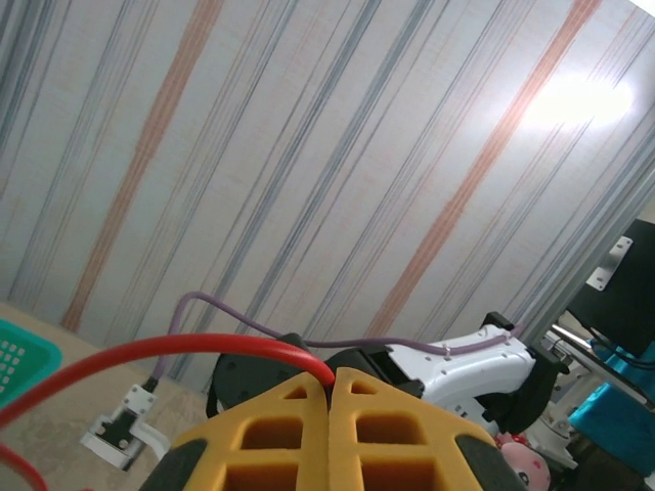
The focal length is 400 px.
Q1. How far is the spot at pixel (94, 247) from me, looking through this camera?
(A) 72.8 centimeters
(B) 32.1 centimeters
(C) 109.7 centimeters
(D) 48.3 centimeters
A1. A

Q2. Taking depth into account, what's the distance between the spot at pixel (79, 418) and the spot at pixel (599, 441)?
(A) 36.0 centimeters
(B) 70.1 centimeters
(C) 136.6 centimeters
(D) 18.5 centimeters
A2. C

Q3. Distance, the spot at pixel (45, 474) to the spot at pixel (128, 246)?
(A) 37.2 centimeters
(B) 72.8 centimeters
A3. A

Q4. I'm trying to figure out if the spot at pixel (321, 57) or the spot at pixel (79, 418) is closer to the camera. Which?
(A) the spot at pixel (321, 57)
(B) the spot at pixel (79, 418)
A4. B

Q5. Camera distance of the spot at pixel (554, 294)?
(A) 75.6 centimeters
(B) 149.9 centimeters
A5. A

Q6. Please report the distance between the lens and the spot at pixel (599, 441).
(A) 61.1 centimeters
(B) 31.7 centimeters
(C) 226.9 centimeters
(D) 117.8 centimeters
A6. D

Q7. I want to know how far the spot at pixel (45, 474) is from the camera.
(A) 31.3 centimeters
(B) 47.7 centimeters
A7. B

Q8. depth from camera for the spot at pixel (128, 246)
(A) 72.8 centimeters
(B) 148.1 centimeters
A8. A

